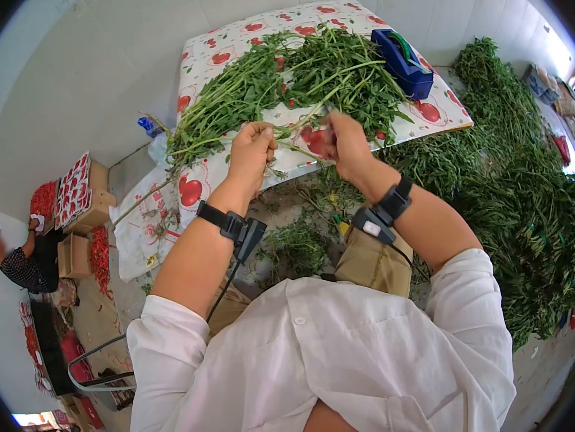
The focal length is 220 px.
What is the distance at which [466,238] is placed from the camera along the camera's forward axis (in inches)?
9.63

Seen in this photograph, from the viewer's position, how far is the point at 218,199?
0.297 meters

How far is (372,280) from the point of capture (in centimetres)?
41.2

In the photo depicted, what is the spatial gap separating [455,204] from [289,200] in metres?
0.755

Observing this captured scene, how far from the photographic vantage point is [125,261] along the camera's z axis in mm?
974

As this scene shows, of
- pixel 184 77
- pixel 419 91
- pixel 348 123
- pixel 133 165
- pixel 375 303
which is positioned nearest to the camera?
pixel 375 303

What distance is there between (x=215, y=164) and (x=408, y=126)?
44.6cm

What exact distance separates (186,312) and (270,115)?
1.407 ft

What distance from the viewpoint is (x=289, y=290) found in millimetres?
327

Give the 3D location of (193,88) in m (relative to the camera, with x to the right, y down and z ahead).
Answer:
(-0.285, -0.386, 0.542)

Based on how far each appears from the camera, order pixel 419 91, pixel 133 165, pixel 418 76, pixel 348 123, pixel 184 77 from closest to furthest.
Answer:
pixel 348 123
pixel 418 76
pixel 419 91
pixel 184 77
pixel 133 165

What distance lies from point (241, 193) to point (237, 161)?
0.166 ft

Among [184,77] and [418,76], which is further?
[184,77]

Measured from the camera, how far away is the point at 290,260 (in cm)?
89.3

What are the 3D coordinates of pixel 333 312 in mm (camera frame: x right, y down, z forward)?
(54, 113, 236)

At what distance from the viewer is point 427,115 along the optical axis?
1.370 feet

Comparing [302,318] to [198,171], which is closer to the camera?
[302,318]

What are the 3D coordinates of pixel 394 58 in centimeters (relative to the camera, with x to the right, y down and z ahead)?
(26.2, -38.1, 38.5)

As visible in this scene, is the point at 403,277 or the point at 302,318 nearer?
the point at 302,318

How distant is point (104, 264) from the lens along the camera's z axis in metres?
0.994

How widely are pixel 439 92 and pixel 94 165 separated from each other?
190.2 cm

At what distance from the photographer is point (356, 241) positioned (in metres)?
0.477

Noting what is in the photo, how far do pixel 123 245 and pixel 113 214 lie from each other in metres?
0.236
